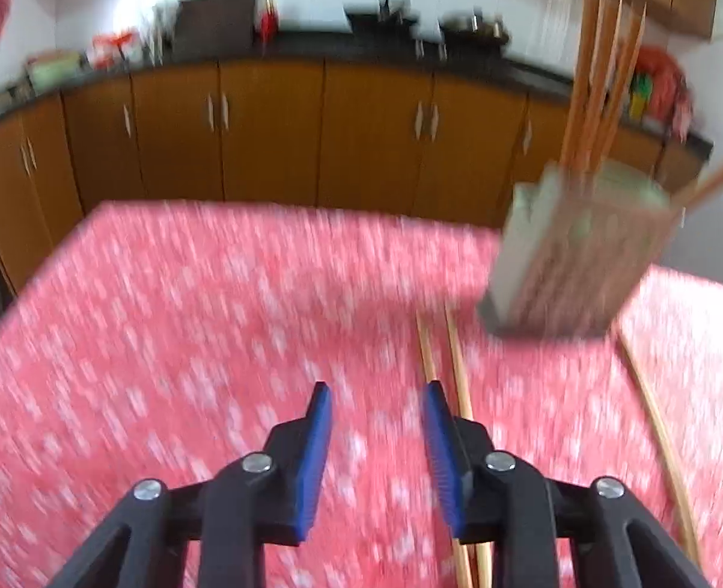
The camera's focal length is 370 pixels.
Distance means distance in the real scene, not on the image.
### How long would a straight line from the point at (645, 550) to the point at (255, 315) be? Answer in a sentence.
The point at (645, 550) and the point at (255, 315) sit about 265 mm from each other.

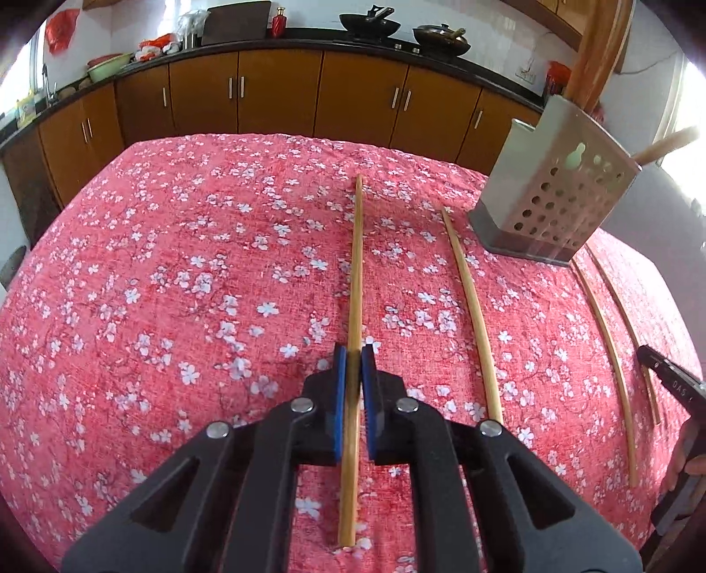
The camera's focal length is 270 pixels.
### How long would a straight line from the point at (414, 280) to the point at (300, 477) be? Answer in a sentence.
The point at (414, 280) and the point at (300, 477) sit about 128 mm from each other.

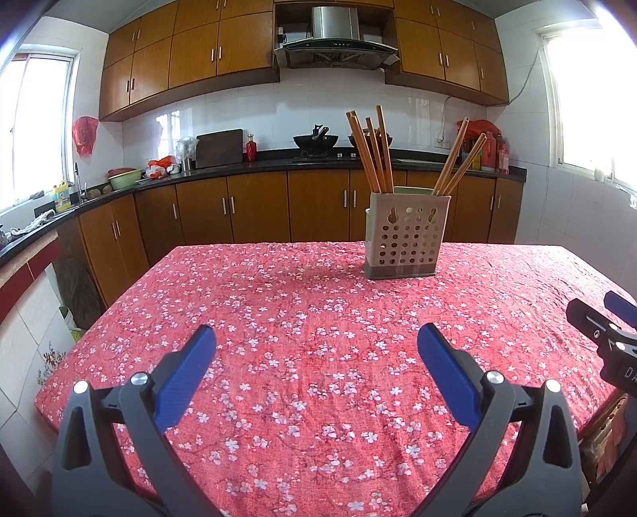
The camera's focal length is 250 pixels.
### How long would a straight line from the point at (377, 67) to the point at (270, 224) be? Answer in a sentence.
The point at (377, 67) and the point at (270, 224) sit about 1538 mm from each other.

